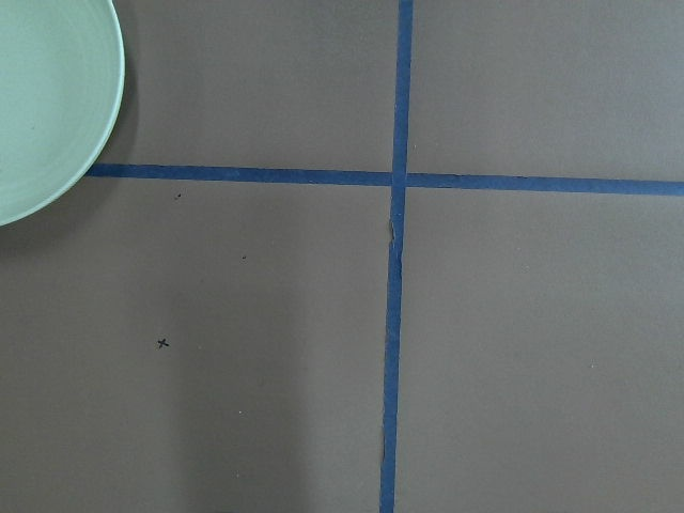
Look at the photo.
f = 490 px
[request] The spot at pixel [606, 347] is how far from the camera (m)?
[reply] 0.356 m
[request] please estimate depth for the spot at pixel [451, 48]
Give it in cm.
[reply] 35.8 cm
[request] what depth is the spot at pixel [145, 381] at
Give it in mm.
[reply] 359 mm
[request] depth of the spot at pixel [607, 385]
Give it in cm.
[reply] 35.6 cm
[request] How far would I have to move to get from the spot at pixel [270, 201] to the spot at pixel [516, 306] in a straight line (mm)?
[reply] 193 mm
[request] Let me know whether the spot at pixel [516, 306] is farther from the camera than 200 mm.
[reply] Yes
